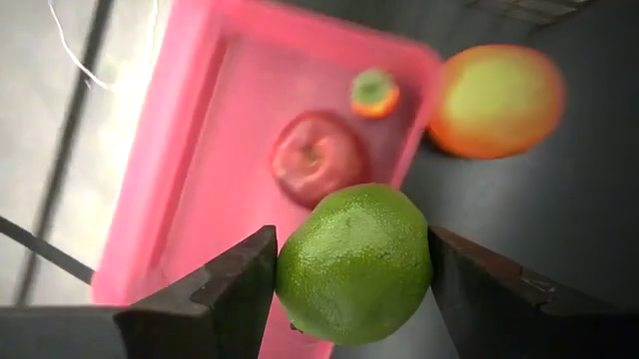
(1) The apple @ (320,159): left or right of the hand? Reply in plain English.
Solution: Left, as far as I can tell.
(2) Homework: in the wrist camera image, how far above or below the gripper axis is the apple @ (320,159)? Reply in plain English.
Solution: Around 0.3 centimeters up, I think.
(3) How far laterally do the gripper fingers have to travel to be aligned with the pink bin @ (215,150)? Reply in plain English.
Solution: About 10.6 centimeters left, I think.
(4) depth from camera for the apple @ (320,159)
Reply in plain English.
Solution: Around 19.2 centimeters.
